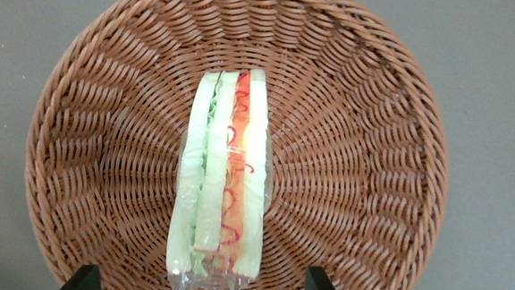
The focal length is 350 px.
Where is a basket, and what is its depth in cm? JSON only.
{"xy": [103, 120], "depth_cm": 27.0}
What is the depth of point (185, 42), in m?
0.264
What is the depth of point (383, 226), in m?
0.268
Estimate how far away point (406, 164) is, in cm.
25.2
